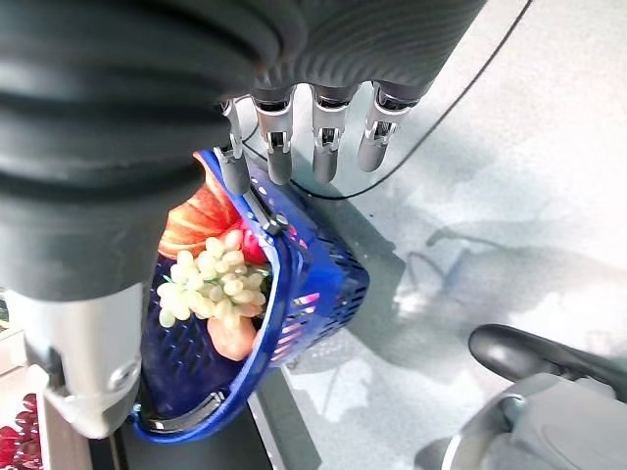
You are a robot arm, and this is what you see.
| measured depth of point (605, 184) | 43.2 centimeters |
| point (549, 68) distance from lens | 47.4 centimeters |
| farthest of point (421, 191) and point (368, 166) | Point (421, 191) |
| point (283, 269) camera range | 27.2 centimeters |
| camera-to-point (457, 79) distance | 54.2 centimeters |
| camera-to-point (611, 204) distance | 42.8 centimeters |
